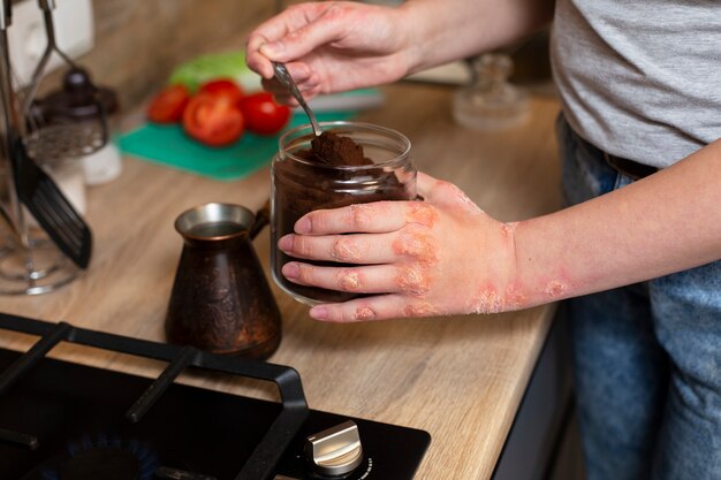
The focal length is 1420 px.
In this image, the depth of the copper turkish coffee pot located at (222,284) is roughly 101.2 cm.
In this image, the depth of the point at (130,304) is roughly 111.2 cm.
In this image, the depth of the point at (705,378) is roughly 101.7 cm.
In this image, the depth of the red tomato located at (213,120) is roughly 137.9 cm.
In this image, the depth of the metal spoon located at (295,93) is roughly 101.3 cm.
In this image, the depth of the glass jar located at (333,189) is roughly 94.7 cm.
